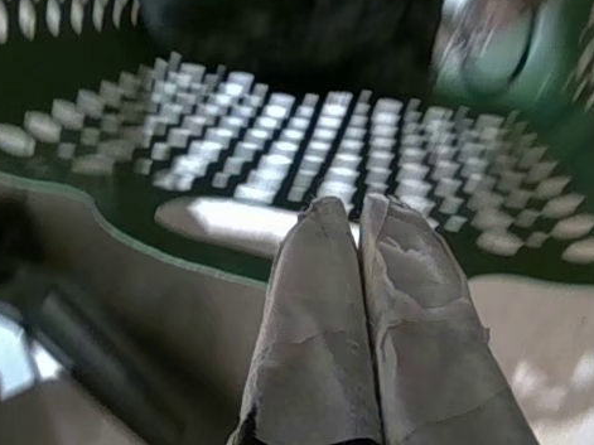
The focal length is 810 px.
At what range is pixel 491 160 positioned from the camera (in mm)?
488

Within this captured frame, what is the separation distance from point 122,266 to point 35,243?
0.074m

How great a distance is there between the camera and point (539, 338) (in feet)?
2.223

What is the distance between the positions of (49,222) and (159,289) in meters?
0.107

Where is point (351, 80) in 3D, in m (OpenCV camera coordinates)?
(0.038, -0.102, 0.594)

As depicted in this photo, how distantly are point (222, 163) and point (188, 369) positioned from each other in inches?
13.22

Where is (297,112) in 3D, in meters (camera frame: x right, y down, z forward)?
(0.000, -0.071, 0.531)

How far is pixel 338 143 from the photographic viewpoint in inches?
18.97

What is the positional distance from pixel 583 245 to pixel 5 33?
1.008ft

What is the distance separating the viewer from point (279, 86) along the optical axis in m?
0.587

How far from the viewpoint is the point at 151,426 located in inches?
19.27

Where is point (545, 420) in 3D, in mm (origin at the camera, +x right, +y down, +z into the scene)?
(210, 167, 694)

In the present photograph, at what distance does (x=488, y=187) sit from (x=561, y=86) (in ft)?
0.570

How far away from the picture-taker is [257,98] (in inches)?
21.69

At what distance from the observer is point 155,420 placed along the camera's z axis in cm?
49.8

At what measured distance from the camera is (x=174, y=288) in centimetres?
69.1

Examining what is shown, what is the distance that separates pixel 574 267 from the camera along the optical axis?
350 mm

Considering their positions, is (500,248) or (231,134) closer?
(500,248)

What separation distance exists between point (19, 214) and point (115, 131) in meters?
0.277
